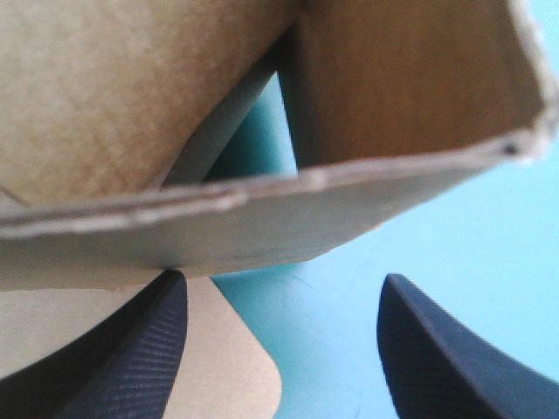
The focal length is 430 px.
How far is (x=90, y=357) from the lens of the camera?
76mm

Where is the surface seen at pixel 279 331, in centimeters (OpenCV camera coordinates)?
(0.0, 7.4, 22.5)

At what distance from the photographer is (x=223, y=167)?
245 mm

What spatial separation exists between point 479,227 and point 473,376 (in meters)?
0.203

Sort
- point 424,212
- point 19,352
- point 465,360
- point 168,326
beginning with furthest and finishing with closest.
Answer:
point 424,212 > point 19,352 > point 168,326 > point 465,360

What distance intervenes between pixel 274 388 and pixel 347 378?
0.124 feet

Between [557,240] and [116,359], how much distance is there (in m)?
0.269

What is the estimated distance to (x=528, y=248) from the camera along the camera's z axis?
0.257 m

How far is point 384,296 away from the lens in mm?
115

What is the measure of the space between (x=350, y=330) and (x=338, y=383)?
0.027m

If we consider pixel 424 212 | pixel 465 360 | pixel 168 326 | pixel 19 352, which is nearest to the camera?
pixel 465 360

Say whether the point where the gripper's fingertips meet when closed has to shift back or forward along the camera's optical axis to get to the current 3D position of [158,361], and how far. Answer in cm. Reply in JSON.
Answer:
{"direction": "back", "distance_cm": 2.5}

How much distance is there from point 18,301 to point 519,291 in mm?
265

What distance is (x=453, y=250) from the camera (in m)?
0.250

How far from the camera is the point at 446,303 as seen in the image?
241 millimetres

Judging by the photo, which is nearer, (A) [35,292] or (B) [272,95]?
(A) [35,292]

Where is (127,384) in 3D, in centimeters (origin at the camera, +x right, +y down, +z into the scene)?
(-2.8, 3.6, 8.0)

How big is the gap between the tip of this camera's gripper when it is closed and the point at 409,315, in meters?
0.038

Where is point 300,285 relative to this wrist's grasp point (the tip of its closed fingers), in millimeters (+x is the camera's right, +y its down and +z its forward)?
(11, 20, 110)

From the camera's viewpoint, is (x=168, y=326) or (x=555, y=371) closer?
(x=168, y=326)

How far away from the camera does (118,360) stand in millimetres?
76

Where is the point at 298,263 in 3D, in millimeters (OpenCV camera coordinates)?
(11, 41, 235)

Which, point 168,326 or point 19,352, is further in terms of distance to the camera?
point 19,352

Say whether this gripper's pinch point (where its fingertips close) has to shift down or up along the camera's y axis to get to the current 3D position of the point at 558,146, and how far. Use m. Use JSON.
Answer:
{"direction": "up", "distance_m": 0.060}

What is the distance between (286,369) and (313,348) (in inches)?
0.68

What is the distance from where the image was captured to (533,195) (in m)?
0.267

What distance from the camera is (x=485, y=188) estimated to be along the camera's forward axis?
0.865 feet
